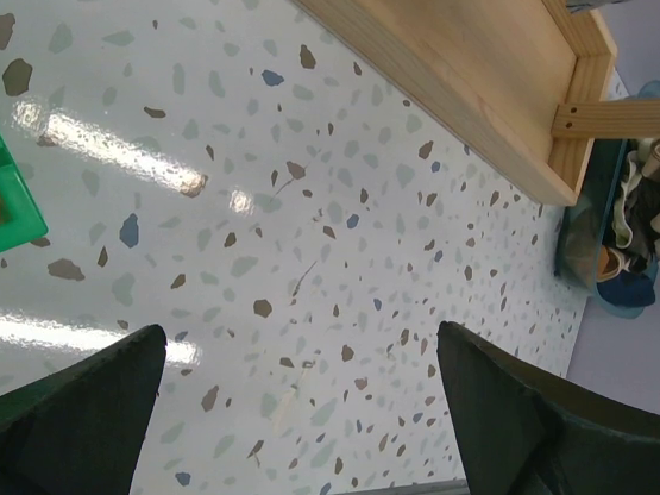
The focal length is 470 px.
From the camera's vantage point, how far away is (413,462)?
1.824ft

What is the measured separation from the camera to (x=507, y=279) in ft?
2.114

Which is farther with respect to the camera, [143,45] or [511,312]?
[511,312]

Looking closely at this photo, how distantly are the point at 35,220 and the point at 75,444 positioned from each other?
0.437ft

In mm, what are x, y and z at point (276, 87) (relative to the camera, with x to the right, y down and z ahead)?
(-41, -122, 354)

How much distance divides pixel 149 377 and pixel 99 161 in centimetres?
19.4

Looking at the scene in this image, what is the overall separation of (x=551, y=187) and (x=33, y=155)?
558 mm

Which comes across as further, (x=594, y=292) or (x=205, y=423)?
(x=594, y=292)

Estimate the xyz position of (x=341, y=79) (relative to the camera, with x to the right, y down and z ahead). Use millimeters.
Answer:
(10, -143, 396)

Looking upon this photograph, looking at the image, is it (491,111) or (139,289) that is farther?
(491,111)

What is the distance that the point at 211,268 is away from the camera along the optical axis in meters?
0.339

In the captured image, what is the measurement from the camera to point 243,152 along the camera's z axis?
0.343m

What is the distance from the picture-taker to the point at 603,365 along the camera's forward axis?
82.6 cm

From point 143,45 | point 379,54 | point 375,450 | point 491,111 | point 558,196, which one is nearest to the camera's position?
point 143,45

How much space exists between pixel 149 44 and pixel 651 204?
70.4 centimetres

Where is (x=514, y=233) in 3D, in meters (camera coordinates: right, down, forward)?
(0.254, -0.019, 0.639)

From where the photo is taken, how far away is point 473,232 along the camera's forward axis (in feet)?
1.869

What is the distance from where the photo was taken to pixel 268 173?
1.182 feet

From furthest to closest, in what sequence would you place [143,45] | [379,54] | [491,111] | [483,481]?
[491,111] > [379,54] > [143,45] > [483,481]

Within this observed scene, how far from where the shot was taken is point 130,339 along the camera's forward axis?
124 millimetres

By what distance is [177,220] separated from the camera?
1.041 ft

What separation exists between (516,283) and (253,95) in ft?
1.600

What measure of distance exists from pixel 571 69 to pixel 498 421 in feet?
2.337
